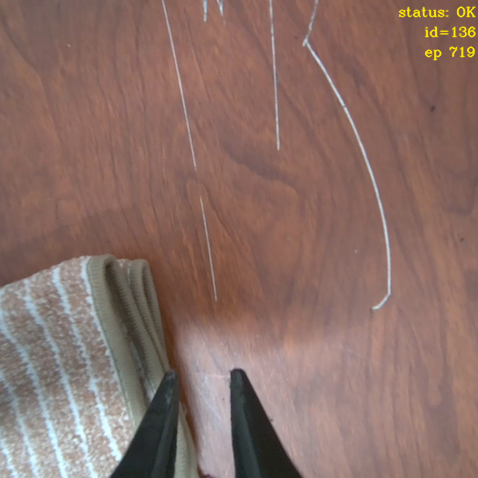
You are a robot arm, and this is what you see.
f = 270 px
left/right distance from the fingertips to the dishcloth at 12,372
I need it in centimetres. 9.2 centimetres to the left
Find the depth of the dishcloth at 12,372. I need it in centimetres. ~12.3 centimetres
